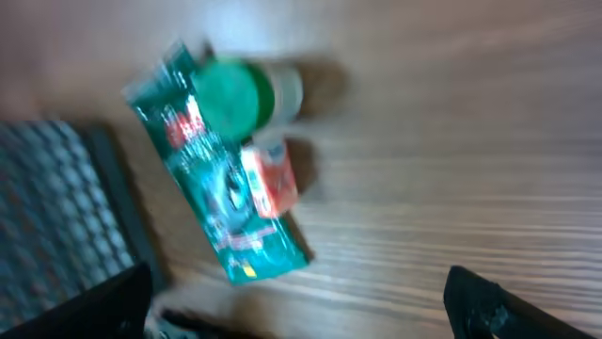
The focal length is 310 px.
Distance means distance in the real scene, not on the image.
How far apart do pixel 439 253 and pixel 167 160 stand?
13.31 inches

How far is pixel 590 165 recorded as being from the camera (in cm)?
22.2

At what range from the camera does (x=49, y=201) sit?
1.271 feet

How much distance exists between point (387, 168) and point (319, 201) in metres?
0.084

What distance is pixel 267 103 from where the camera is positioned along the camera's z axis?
24.5 cm

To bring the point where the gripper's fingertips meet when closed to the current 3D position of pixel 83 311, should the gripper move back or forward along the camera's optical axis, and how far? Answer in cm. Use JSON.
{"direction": "back", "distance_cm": 2.9}

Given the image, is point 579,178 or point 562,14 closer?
point 562,14

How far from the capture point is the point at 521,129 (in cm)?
23.4

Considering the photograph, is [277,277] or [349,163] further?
[277,277]

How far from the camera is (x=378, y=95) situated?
27.4cm

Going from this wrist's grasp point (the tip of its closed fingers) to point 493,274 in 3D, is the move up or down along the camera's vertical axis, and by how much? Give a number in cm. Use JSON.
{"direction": "down", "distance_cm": 6.2}

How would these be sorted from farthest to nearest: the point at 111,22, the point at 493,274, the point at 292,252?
1. the point at 111,22
2. the point at 292,252
3. the point at 493,274

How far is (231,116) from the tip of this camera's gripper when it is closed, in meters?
0.183

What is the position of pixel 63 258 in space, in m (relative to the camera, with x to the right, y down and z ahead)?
(-0.303, 0.116, 0.389)

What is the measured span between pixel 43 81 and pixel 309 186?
1.645 feet

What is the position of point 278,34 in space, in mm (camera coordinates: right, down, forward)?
(-19, -132, 299)

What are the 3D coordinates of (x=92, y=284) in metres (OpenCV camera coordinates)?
(-0.283, 0.160, 0.416)

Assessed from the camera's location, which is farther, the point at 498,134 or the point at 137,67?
the point at 137,67

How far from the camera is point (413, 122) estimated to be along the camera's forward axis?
0.268m

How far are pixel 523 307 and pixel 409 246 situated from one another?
0.821ft

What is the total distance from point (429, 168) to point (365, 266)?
133 millimetres

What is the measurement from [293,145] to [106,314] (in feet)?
0.871

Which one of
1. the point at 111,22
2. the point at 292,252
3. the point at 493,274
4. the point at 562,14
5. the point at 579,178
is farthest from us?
the point at 111,22

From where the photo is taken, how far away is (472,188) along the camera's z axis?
262 mm

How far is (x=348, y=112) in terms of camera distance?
29.1 centimetres

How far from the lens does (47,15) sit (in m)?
0.452

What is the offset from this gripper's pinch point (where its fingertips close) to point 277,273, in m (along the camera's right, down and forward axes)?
(-0.026, 0.095, 0.283)
